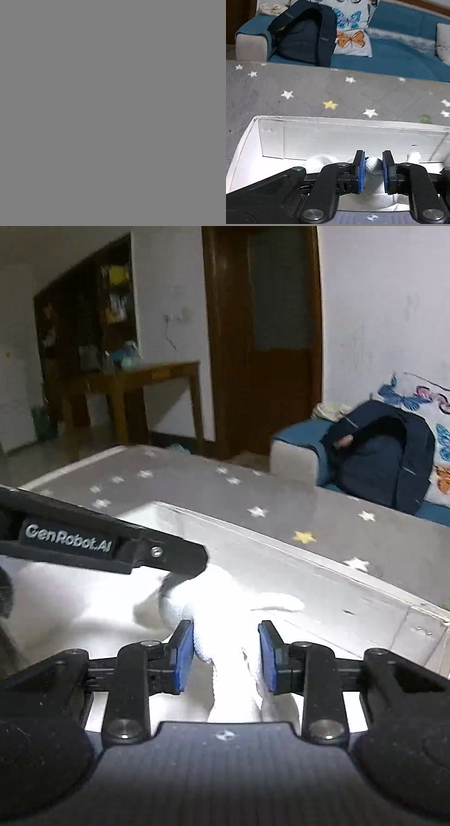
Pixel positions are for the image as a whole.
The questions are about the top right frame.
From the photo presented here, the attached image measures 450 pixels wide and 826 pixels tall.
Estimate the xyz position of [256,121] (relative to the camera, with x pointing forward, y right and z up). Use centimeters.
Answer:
(21.7, -9.1, -1.1)

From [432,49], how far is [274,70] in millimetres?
1711

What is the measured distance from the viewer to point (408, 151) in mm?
265

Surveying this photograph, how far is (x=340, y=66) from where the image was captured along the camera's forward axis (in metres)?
1.229

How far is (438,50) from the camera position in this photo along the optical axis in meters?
1.683

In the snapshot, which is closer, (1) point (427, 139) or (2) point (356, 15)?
(1) point (427, 139)

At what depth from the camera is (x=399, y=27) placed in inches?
65.05

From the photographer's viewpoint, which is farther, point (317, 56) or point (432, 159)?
point (317, 56)

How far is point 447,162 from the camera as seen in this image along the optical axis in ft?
0.905

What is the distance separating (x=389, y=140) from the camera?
250mm

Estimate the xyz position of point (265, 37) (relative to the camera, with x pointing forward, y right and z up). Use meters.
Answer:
(1.008, -0.404, 0.389)

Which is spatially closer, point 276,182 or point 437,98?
point 276,182

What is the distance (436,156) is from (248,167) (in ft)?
0.836

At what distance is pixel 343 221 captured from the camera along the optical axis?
2.36 inches

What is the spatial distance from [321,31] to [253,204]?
1.145m

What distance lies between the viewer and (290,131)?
232 millimetres

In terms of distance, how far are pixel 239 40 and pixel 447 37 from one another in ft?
5.556
